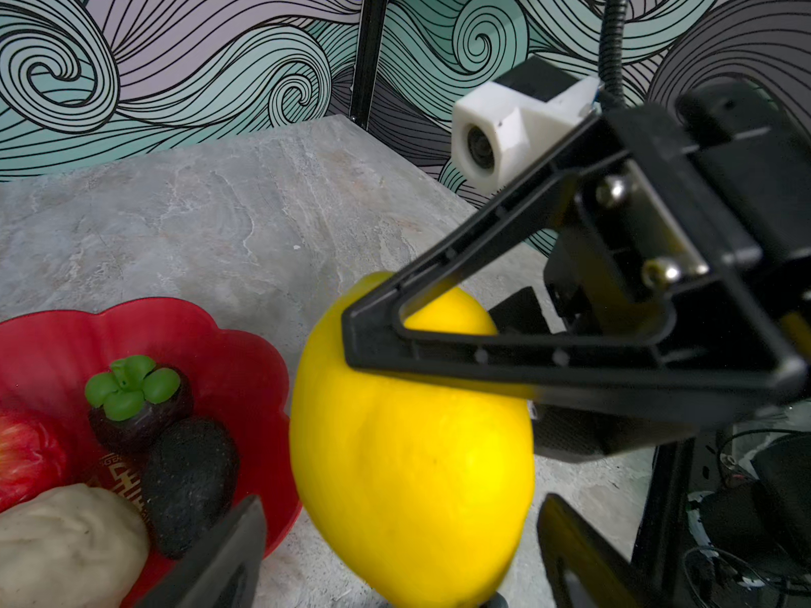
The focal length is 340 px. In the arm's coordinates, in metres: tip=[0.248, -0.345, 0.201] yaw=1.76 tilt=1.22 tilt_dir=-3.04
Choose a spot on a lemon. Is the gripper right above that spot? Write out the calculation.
Lemon: pixel (413, 457)
Going straight down, the gripper lands at: (398, 510)
Offset right in the picture: about -0.004 m
Offset up in the picture: about 0.003 m
Picture right, in the arm's axes = (cos(yaw), sin(yaw)) = (cos(1.76), sin(1.76)) = (-0.188, 0.982)
Picture up, in the arm's axes = (-sin(yaw), cos(yaw)) = (-0.982, -0.188)
Move = offset right * picture right + offset up * picture up = -0.004 * (-0.188, 0.982) + 0.003 * (-0.982, -0.188) = (-0.002, -0.004) m
Target = tip + move = (0.248, -0.345) + (-0.002, -0.004) = (0.246, -0.349) m
Distance to move = sqrt((-0.002)^2 + (-0.004)^2) = 0.004 m
Lined up (within 0.02 m)? 0.004 < 0.02, so yes
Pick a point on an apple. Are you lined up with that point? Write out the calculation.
Apple: pixel (17, 459)
Going straight down, the gripper lands at: (398, 510)
Offset right in the picture: about -0.182 m
Offset up in the picture: about 0.046 m
Picture right, in the arm's axes = (cos(yaw), sin(yaw)) = (cos(1.76), sin(1.76)) = (-0.188, 0.982)
Picture up, in the arm's axes = (-sin(yaw), cos(yaw)) = (-0.982, -0.188)
Move = offset right * picture right + offset up * picture up = -0.182 * (-0.188, 0.982) + 0.046 * (-0.982, -0.188) = (-0.011, -0.187) m
Target = tip + move = (0.248, -0.345) + (-0.011, -0.187) = (0.237, -0.532) m
Distance to move = sqrt((-0.011)^2 + (-0.187)^2) = 0.187 m
Lined up (within 0.02 m)? 0.187 >= 0.02, so no
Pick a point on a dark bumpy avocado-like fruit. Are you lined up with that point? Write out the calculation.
Dark bumpy avocado-like fruit: pixel (190, 476)
Going straight down, the gripper lands at: (398, 510)
Offset right in the picture: about -0.096 m
Offset up in the picture: about 0.047 m
Picture right, in the arm's axes = (cos(yaw), sin(yaw)) = (cos(1.76), sin(1.76)) = (-0.188, 0.982)
Picture up, in the arm's axes = (-sin(yaw), cos(yaw)) = (-0.982, -0.188)
Move = offset right * picture right + offset up * picture up = -0.096 * (-0.188, 0.982) + 0.047 * (-0.982, -0.188) = (-0.028, -0.103) m
Target = tip + move = (0.248, -0.345) + (-0.028, -0.103) = (0.220, -0.448) m
Distance to move = sqrt((-0.028)^2 + (-0.103)^2) = 0.107 m
Lined up (within 0.02 m)? 0.107 >= 0.02, so no
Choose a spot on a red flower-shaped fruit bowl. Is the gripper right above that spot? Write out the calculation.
Red flower-shaped fruit bowl: pixel (24, 364)
Going straight down, the gripper lands at: (398, 510)
Offset right in the picture: about -0.235 m
Offset up in the picture: about 0.115 m
Picture right, in the arm's axes = (cos(yaw), sin(yaw)) = (cos(1.76), sin(1.76)) = (-0.188, 0.982)
Picture up, in the arm's axes = (-sin(yaw), cos(yaw)) = (-0.982, -0.188)
Move = offset right * picture right + offset up * picture up = -0.235 * (-0.188, 0.982) + 0.115 * (-0.982, -0.188) = (-0.069, -0.252) m
Target = tip + move = (0.248, -0.345) + (-0.069, -0.252) = (0.179, -0.597) m
Distance to move = sqrt((-0.069)^2 + (-0.252)^2) = 0.261 m
Lined up (within 0.02 m)? 0.261 >= 0.02, so no
